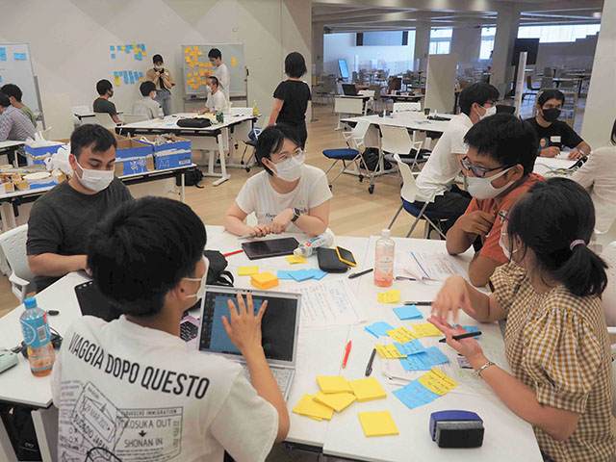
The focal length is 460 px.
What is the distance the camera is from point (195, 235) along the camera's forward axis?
3.31 feet

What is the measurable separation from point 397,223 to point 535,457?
3.97 metres

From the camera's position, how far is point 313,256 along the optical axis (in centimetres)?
225

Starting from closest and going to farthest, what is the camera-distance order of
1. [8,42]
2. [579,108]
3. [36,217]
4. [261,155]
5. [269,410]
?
[269,410], [36,217], [261,155], [8,42], [579,108]

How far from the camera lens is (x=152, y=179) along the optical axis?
14.9 feet

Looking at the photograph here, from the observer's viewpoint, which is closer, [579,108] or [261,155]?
[261,155]

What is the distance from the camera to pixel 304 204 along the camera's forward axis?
2.67 meters

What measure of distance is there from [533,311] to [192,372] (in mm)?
948

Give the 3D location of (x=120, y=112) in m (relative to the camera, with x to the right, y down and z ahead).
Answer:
(-3.69, -2.34, 9.03)

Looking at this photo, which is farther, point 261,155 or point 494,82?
point 494,82

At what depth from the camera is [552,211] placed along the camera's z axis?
1.18 meters

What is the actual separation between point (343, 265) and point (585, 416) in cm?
108

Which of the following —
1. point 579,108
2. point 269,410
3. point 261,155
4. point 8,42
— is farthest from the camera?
point 579,108

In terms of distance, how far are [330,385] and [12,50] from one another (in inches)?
322

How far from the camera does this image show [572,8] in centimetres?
1435

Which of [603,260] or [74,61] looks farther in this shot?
[74,61]

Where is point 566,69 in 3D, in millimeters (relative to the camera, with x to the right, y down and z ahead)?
(10963, -6839, 19453)

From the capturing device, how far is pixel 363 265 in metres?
2.16

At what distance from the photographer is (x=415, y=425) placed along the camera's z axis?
3.97 feet

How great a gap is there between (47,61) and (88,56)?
2.37 ft

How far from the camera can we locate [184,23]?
9719 millimetres

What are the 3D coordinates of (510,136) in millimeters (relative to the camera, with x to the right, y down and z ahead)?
(868, -406, 1965)

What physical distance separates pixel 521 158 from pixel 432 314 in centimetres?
91
